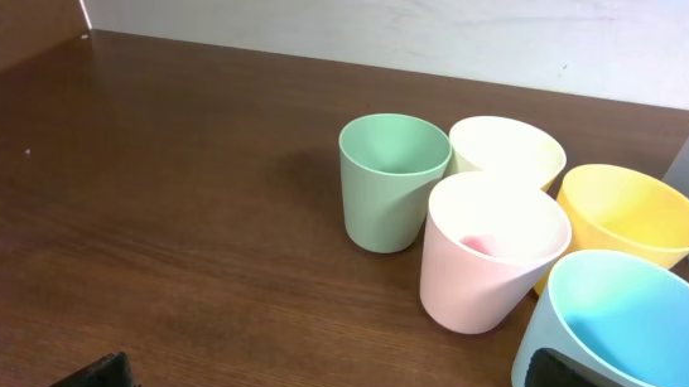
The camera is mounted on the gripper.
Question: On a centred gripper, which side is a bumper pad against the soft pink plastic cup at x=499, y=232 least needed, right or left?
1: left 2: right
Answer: 1

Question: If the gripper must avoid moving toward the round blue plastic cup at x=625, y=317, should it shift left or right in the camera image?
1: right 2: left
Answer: 2

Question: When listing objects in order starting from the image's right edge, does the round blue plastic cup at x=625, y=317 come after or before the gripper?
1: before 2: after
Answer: 1

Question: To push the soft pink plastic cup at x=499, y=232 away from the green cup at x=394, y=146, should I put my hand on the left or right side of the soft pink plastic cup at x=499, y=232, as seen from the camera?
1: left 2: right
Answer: 1

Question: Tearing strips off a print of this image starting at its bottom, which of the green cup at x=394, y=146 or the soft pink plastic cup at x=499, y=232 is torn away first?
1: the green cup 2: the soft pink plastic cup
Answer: 2

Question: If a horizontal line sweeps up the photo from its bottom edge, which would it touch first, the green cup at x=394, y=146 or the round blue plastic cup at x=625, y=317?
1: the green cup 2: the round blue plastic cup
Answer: 2

